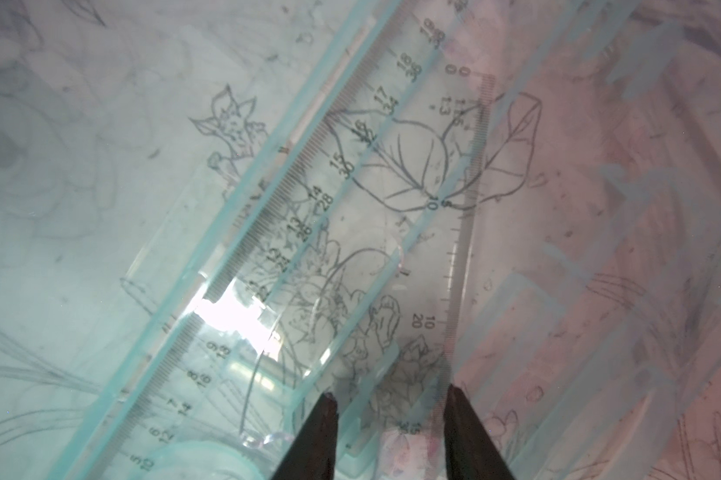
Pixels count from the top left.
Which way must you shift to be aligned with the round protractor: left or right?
left
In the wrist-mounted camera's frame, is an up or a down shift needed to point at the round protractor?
down
